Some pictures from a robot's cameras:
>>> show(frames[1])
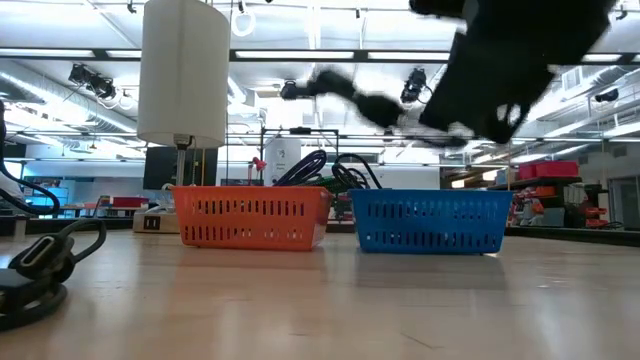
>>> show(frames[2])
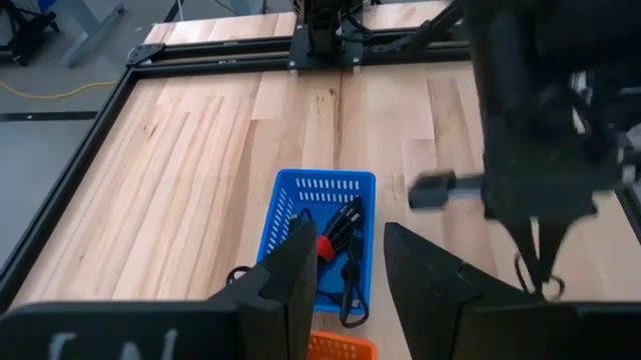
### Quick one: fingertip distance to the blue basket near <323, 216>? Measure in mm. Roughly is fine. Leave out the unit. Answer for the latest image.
296

